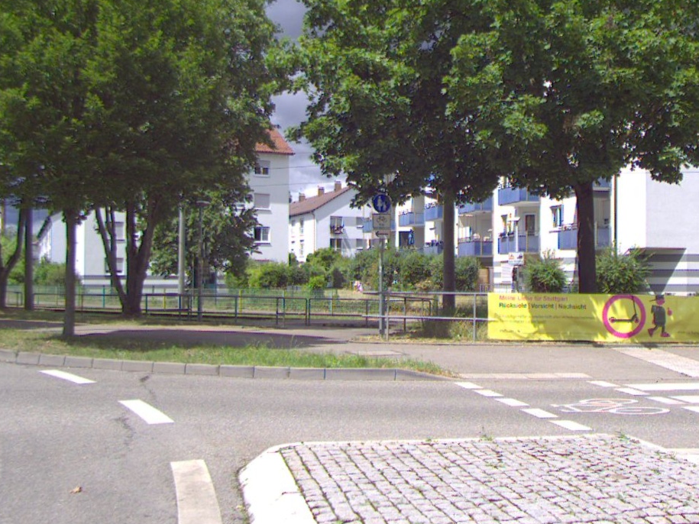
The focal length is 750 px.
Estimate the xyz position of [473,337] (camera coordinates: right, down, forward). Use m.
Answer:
(2.52, 1.47, 15.16)

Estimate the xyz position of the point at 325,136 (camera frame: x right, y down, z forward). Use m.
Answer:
(-0.49, -2.61, 16.28)

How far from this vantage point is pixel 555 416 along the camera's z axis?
7943 millimetres

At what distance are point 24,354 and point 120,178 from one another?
3312 millimetres

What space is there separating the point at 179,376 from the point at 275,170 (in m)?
55.4

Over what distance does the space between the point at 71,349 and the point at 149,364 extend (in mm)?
2229

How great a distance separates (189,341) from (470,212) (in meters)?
37.5

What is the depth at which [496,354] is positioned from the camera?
12.7 meters

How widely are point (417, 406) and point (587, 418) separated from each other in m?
1.84

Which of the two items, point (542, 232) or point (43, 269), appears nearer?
point (542, 232)

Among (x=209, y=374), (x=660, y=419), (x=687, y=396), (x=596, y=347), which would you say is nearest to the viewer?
(x=660, y=419)

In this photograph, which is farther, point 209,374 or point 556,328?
point 556,328

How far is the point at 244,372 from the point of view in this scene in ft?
35.1

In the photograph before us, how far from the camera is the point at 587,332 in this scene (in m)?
14.5

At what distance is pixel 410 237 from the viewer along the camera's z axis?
200 feet

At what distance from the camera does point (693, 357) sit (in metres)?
12.4

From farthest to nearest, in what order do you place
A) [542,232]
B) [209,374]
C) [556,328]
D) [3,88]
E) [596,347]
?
[542,232] → [556,328] → [596,347] → [3,88] → [209,374]

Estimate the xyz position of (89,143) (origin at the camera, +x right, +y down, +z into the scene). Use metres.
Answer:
(-4.91, -2.16, 14.46)

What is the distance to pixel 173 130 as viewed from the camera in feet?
41.7

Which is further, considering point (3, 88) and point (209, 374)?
point (3, 88)

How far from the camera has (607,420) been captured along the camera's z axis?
777cm

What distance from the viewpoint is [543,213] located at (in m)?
40.5

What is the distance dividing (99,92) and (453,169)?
1224cm
